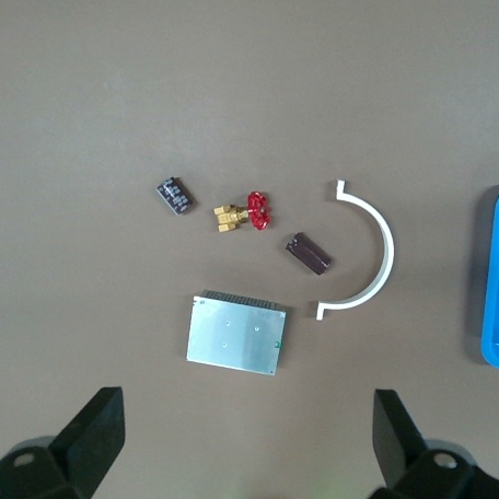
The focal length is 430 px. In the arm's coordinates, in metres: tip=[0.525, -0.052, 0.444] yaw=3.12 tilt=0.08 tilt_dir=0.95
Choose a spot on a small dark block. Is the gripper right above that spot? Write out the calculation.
Small dark block: pixel (301, 246)
Going straight down, the gripper lands at: (282, 246)
Gap right in the picture: about 0.026 m
Gap up in the picture: about 0.004 m
Picture right, in the arm's axes = (cos(yaw), sin(yaw)) = (cos(3.12), sin(3.12)) = (-1.000, 0.022)
Picture up, in the arm's axes = (-sin(yaw), cos(yaw)) = (-0.022, -1.000)
Move = gap right * picture right + gap up * picture up = 0.026 * (-1.000, 0.022) + 0.004 * (-0.022, -1.000) = (-0.026, -0.003) m
New position = tip + move = (0.525, -0.052) + (-0.026, -0.003) = (0.499, -0.055) m
Length of the move = sqrt((-0.026)^2 + (-0.003)^2) = 0.026 m
Lined up (within 0.02 m)? 0.026 >= 0.02, so no
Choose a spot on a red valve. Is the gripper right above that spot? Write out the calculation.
Red valve: pixel (257, 208)
Going straight down, the gripper lands at: (282, 246)
Gap right in the picture: about -0.031 m
Gap up in the picture: about 0.057 m
Picture right, in the arm's axes = (cos(yaw), sin(yaw)) = (cos(3.12), sin(3.12)) = (-1.000, 0.022)
Picture up, in the arm's axes = (-sin(yaw), cos(yaw)) = (-0.022, -1.000)
Move = gap right * picture right + gap up * picture up = -0.031 * (-1.000, 0.022) + 0.057 * (-0.022, -1.000) = (0.030, -0.058) m
New position = tip + move = (0.525, -0.052) + (0.030, -0.058) = (0.555, -0.110) m
Length of the move = sqrt(0.030^2 + (-0.058)^2) = 0.065 m
Lined up (within 0.02 m)? 0.065 >= 0.02, so no
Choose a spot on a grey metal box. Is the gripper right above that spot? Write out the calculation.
Grey metal box: pixel (235, 332)
Going straight down, the gripper lands at: (282, 246)
Gap right in the picture: about -0.067 m
Gap up in the picture: about -0.115 m
Picture right, in the arm's axes = (cos(yaw), sin(yaw)) = (cos(3.12), sin(3.12)) = (-1.000, 0.022)
Picture up, in the arm's axes = (-sin(yaw), cos(yaw)) = (-0.022, -1.000)
Move = gap right * picture right + gap up * picture up = -0.067 * (-1.000, 0.022) + (-0.115) * (-0.022, -1.000) = (0.070, 0.114) m
New position = tip + move = (0.525, -0.052) + (0.070, 0.114) = (0.595, 0.062) m
Length of the move = sqrt(0.070^2 + 0.114^2) = 0.134 m
Lined up (within 0.02 m)? 0.134 >= 0.02, so no
